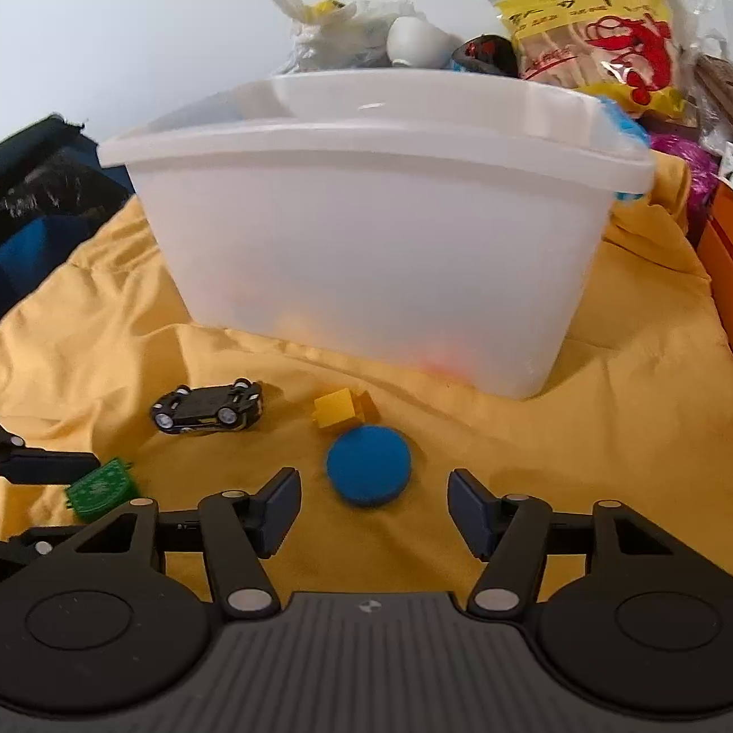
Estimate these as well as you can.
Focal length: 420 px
Compute the depth of the car in camera coordinates. Tell me briefly.
=> 7.9 inches, roughly.
The car seen at (229,405) and the small yellow block seen at (341,410): distance? Answer in a sentence.
=> They're about 2.3 inches apart.
I'd like to know the width of the blue disc. Tell me briefly.
=> Looks like 1.5 inches.
Tell me the distance from the viewpoint to the blue disc. Answer in a sentence.
=> The depth is 7.5 inches.
